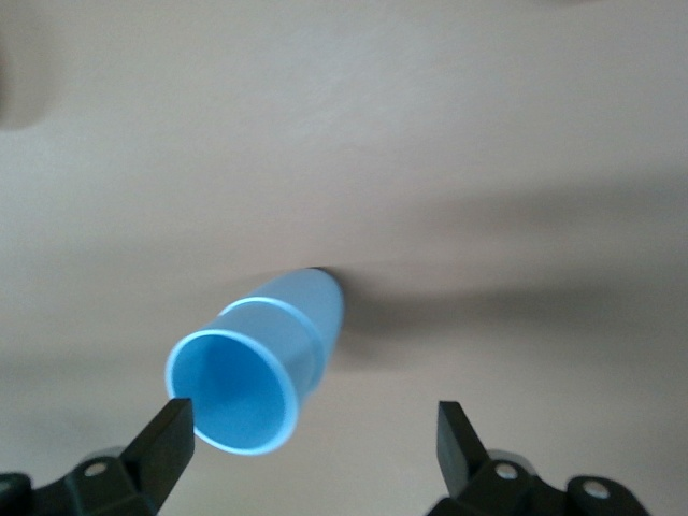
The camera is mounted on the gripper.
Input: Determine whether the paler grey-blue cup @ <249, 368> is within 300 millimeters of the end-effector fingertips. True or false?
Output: true
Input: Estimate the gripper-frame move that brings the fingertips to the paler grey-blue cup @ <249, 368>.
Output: 53 millimeters left, then 26 millimeters down, then 114 millimeters forward
